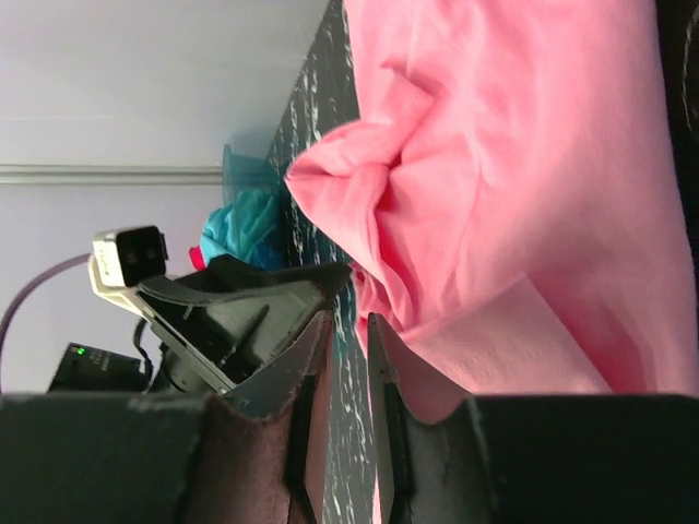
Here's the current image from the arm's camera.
The depth of the spot at pixel [192, 382] is 0.29 meters.
The distance from the spot at pixel [593, 344] to the spot at pixel [644, 194] is 0.05 meters.
In camera coordinates, the spot at pixel [644, 194] has a depth of 0.11 meters.
Between the spot at pixel [581, 38] and the spot at pixel [81, 337], the one that comes first in depth is the spot at pixel [581, 38].
The distance between the lens and the spot at pixel [644, 51] is 0.12 meters.
